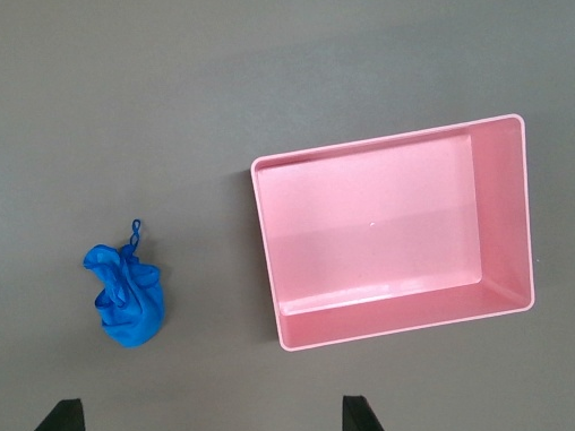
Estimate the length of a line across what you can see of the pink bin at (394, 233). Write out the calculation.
Physical size ≈ 34.0 cm
Opposite edges: (266, 255), (527, 211)
Apparent size = √((527 - 266)² + (255 - 211)²) = 265 px
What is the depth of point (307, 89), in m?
0.592
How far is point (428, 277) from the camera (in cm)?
64.2
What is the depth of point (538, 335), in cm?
66.1
